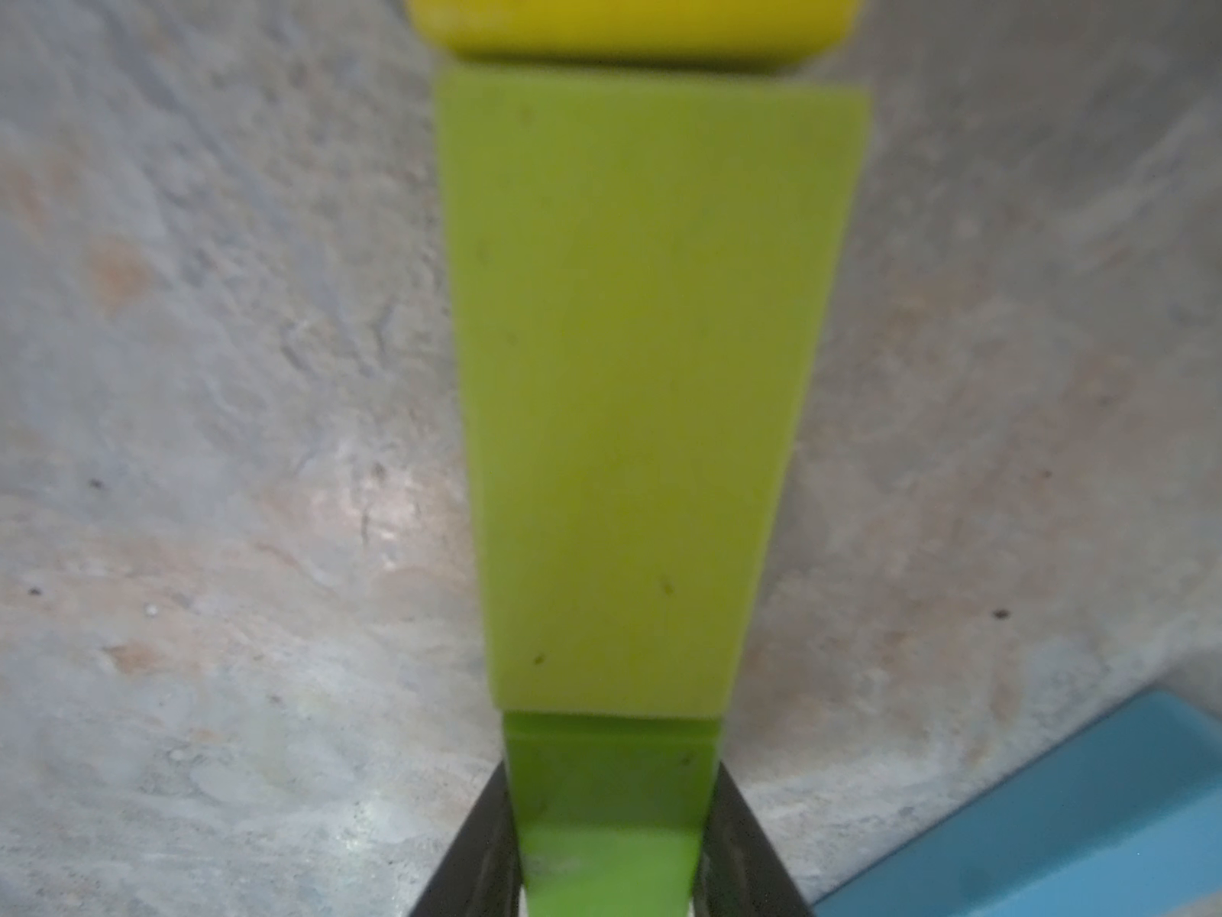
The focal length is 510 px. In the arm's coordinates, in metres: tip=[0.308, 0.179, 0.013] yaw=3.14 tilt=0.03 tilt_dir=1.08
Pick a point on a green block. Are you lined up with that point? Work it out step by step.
Green block: at (611, 818)
Spot straight below the gripper: (610, 779)
Gap right in the picture ≈ 0.001 m
Gap up in the picture ≈ 0.013 m (measured in the arm's xy plane; from this camera angle, the point appears below the landing spot)
Picture right, in the arm's axes = (cos(yaw), sin(yaw)) = (cos(3.14), sin(3.14)) = (-1.000, 0.002)
Picture up, in the arm's axes = (-sin(yaw), cos(yaw)) = (-0.002, -1.000)
Move = gap right × picture right + gap up × picture up = 0.001 × (-1.000, 0.002) + 0.013 × (-0.002, -1.000) = (-0.001, -0.013) m
New position = tip + move = (0.308, 0.179) + (-0.001, -0.013) = (0.307, 0.166) m
Length of the move = √((-0.001)² + (-0.013)²) = 0.013 m
Lined up (within 0.02 m)? 0.013 < 0.02, so yes
